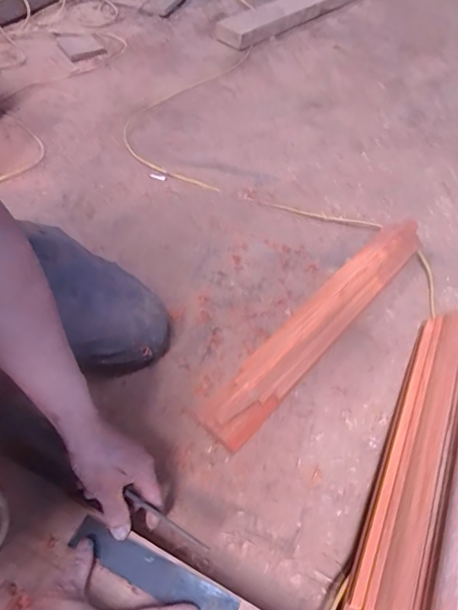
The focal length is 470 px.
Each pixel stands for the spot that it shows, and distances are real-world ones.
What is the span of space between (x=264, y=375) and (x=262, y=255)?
298mm

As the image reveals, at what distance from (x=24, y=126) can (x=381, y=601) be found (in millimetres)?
1085

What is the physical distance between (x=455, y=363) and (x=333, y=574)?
321 millimetres

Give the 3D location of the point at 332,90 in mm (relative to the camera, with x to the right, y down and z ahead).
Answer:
(267, -553, 1222)

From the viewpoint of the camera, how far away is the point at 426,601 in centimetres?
43.5

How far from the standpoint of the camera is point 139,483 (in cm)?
53.0

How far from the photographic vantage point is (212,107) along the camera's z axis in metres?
1.150

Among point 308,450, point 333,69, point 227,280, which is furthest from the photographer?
point 333,69

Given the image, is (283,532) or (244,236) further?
(244,236)

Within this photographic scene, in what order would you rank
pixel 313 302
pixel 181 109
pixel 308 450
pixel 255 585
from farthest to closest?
pixel 181 109 → pixel 313 302 → pixel 308 450 → pixel 255 585

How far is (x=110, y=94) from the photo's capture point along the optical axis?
3.829 feet

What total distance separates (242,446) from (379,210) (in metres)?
0.580

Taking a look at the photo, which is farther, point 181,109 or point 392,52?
point 392,52

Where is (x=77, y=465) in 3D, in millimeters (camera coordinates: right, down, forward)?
(-163, 172, 508)

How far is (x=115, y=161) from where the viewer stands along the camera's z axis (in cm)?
102.1

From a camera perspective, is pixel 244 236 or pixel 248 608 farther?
pixel 244 236

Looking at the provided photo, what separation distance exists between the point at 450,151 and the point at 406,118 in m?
0.144

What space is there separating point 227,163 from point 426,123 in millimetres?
552

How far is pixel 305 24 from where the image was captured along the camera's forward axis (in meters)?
1.396

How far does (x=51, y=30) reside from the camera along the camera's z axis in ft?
4.329

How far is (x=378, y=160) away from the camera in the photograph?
1.082 m

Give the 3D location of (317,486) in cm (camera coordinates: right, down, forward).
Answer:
(11.7, 24.1, 62.8)

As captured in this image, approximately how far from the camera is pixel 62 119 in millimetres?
1103
